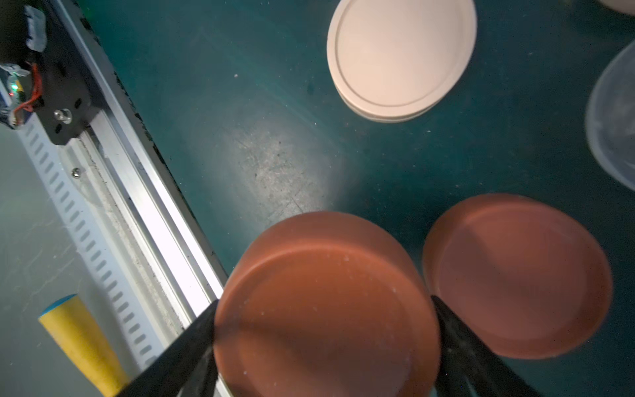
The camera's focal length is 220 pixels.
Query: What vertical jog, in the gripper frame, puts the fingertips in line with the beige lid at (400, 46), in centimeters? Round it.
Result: 10cm up
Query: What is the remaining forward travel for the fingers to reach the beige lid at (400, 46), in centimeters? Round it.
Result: approx. 8cm
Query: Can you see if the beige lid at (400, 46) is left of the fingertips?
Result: no
